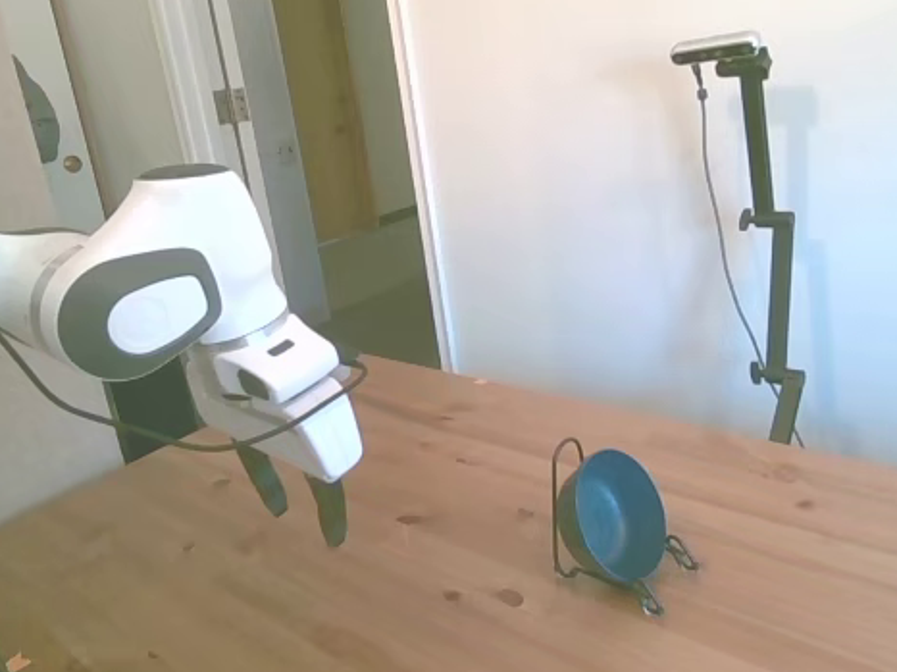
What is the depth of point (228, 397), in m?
0.623
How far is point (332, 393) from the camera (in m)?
0.592
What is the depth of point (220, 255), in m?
0.562
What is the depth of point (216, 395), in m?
0.677
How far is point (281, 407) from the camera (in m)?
0.579
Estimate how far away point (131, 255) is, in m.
0.514
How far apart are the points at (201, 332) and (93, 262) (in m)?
0.086
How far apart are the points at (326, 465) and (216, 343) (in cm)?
12.7
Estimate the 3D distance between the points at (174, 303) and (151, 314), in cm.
1.7
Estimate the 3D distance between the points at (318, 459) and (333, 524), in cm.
10.3
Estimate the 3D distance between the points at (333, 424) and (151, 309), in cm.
16.5
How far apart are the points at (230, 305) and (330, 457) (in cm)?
14.1
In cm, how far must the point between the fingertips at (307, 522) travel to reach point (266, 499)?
4.6
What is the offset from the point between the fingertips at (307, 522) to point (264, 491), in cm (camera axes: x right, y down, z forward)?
-4.2, -2.6, 0.9
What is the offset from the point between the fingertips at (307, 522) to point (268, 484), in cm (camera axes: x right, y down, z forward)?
-3.9, -3.3, 1.1
